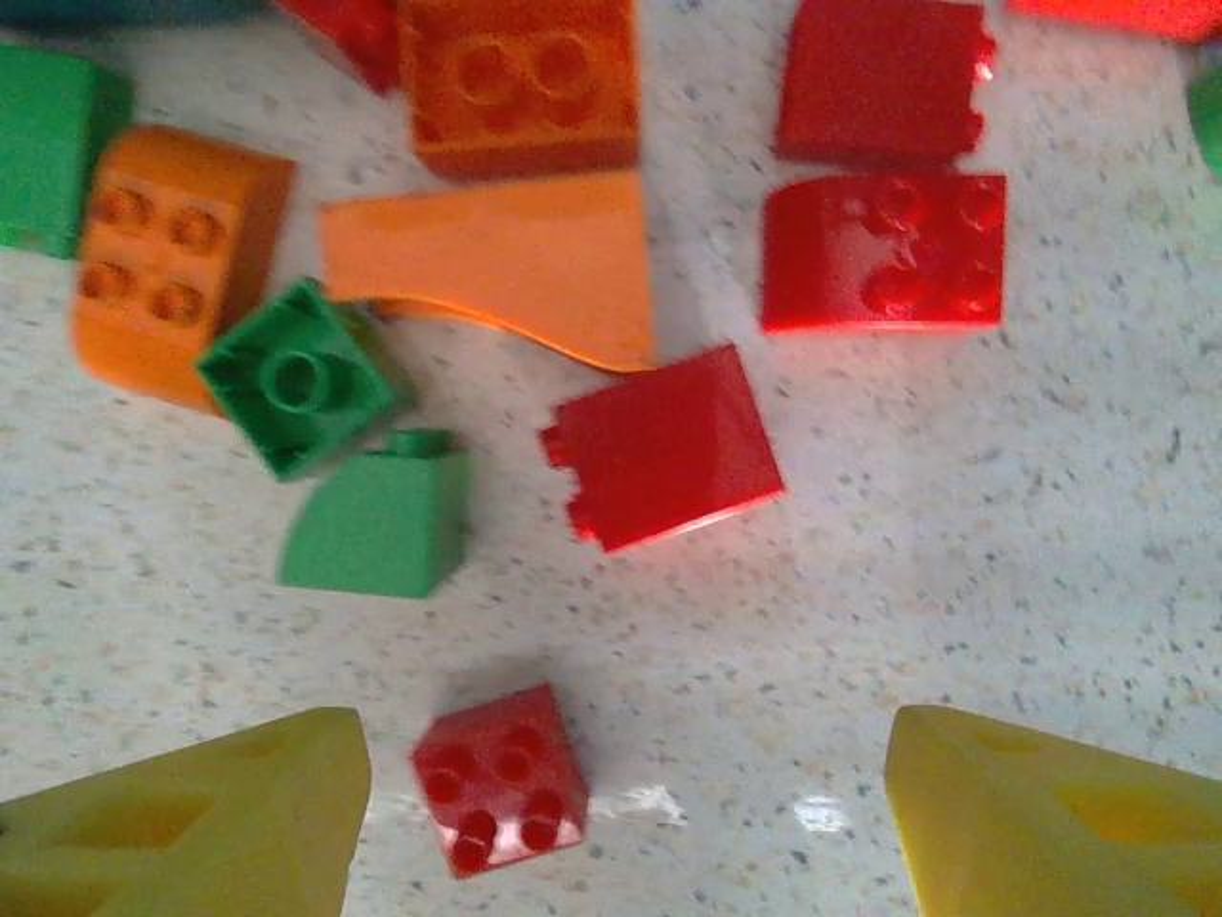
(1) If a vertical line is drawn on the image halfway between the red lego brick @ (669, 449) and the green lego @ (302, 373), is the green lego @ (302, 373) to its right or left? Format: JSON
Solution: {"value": "left"}
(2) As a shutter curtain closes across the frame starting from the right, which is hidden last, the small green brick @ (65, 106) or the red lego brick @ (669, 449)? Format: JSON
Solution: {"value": "the small green brick"}
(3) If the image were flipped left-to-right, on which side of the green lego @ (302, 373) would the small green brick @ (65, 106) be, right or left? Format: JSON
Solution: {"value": "right"}
